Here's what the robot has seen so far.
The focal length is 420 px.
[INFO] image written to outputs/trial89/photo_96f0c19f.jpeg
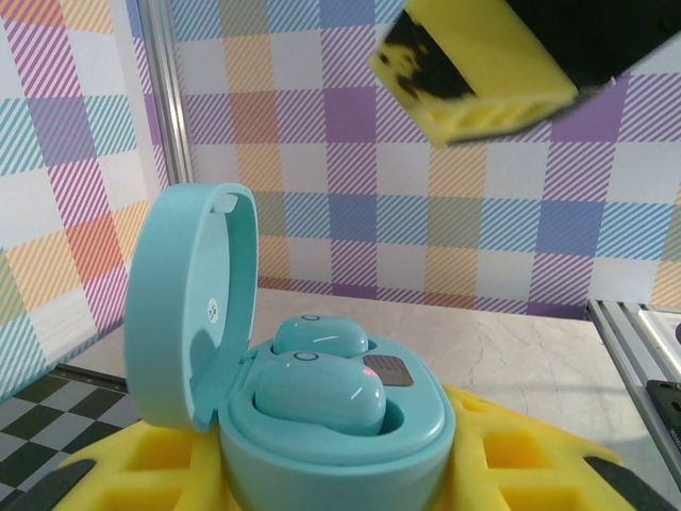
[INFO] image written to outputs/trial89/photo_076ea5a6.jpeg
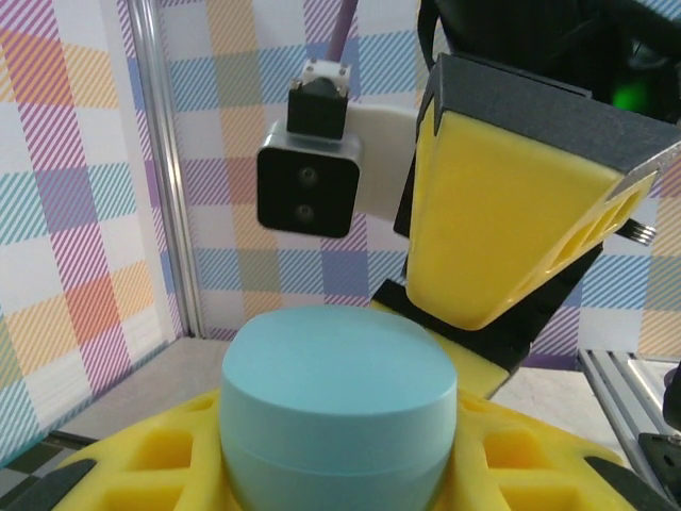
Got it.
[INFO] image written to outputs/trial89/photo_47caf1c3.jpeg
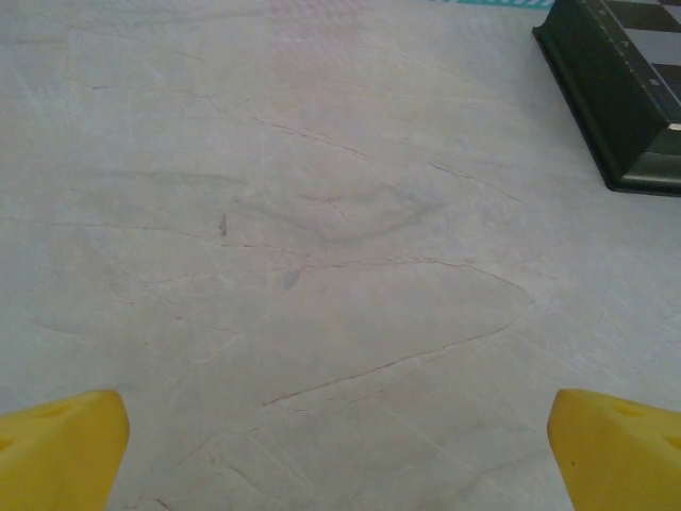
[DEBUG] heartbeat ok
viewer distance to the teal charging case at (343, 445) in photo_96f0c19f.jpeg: 2 inches
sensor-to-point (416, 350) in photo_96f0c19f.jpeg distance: 22 inches
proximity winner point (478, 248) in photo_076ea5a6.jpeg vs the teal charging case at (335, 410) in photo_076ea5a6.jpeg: the teal charging case at (335, 410) in photo_076ea5a6.jpeg
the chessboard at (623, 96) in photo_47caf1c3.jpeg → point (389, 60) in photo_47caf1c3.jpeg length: 6 inches
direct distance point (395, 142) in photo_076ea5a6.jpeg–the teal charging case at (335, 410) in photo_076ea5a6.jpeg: 5 inches
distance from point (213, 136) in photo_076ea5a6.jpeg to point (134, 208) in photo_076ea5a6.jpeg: 8 inches
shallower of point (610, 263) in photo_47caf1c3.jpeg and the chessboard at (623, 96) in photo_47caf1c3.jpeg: point (610, 263) in photo_47caf1c3.jpeg
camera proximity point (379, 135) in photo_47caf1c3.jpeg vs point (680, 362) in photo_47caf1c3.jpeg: point (680, 362) in photo_47caf1c3.jpeg
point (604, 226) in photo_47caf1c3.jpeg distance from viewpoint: 8 inches
